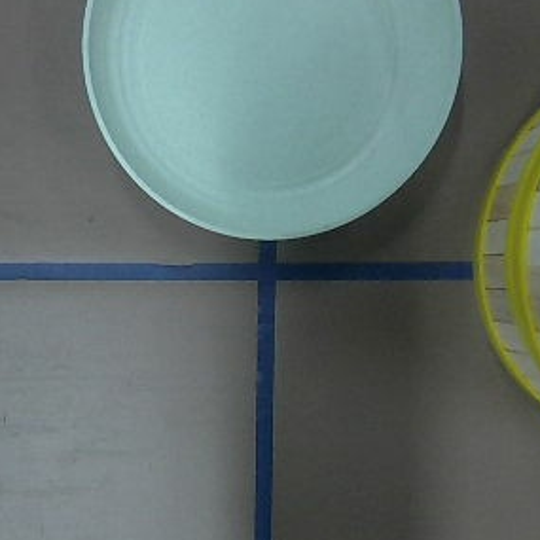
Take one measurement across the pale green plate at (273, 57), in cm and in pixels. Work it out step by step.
True size ≈ 19.5 cm
Opposite edges: (86, 77), (457, 77)
Apparent size = 457 - 86 = 371 px
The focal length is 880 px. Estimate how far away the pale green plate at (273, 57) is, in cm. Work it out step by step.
Distance = focal length × true size / apparent size = 880 × 19.5 / 371 = 46.3 cm
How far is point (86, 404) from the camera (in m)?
0.51
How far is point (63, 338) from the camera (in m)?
0.51
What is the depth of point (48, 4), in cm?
48.2
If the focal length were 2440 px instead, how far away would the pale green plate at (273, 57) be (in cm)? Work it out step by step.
Distance = focal length × true size / apparent size = 2440 × 19.5 / 371 = 128.2 cm
